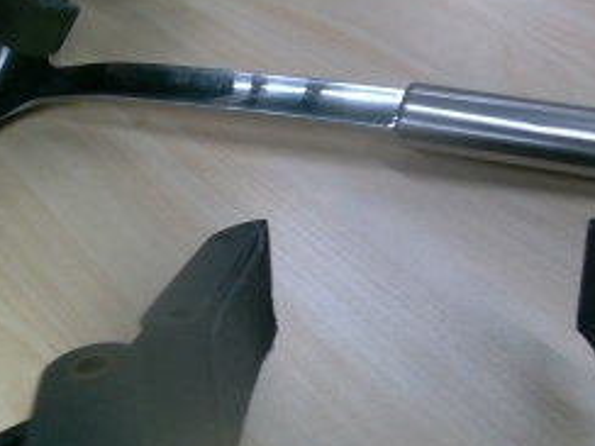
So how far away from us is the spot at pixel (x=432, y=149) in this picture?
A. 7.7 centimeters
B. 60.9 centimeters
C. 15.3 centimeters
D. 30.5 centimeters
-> C. 15.3 centimeters
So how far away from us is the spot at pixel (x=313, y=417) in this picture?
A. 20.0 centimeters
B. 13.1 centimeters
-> B. 13.1 centimeters
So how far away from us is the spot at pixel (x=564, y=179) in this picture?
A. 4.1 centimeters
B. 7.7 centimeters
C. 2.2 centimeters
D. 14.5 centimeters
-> D. 14.5 centimeters
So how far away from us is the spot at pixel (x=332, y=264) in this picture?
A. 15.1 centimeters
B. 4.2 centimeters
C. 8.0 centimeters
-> A. 15.1 centimeters
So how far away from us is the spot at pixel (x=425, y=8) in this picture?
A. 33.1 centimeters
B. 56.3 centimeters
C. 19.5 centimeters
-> C. 19.5 centimeters
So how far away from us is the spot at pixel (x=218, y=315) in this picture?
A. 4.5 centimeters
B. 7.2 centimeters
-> B. 7.2 centimeters
